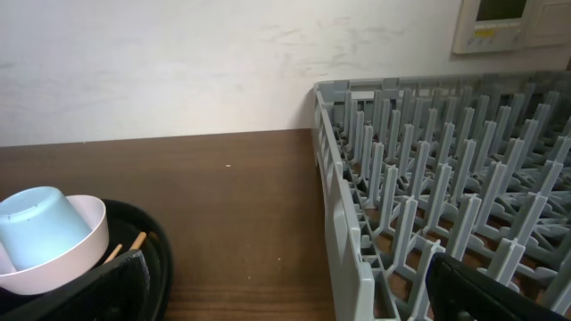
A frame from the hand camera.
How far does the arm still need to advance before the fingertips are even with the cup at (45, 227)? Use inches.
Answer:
around 6.2 in
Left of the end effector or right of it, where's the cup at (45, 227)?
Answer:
left
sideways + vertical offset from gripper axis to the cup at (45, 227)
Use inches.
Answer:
9.3 in left / 4.3 in down
